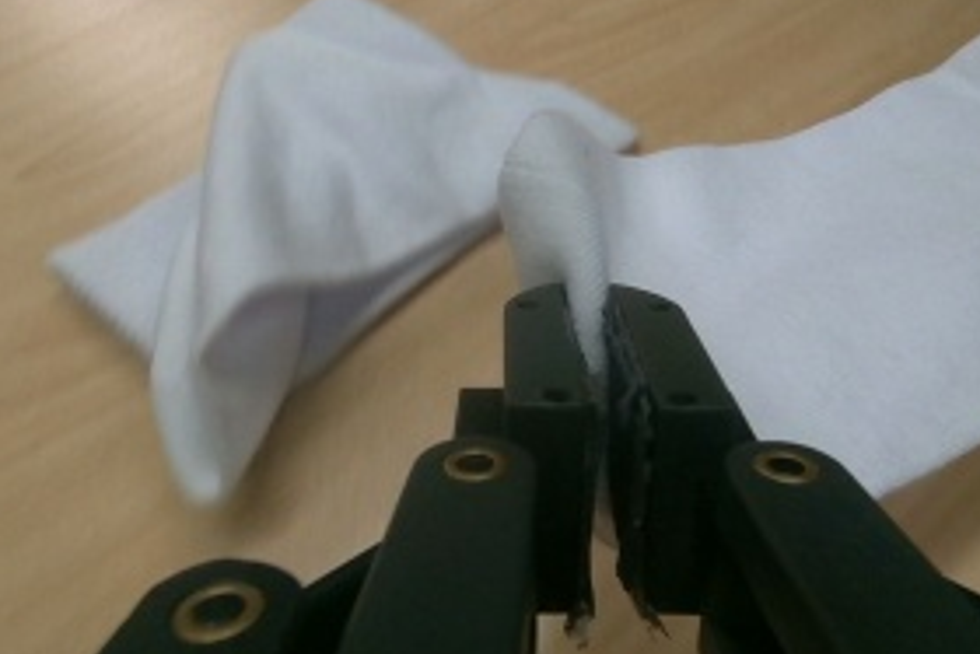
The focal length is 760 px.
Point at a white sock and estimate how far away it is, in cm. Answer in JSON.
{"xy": [260, 260], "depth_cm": 14.6}
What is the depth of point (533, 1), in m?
0.24
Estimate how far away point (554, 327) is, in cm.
10.3
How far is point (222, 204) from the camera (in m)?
0.16
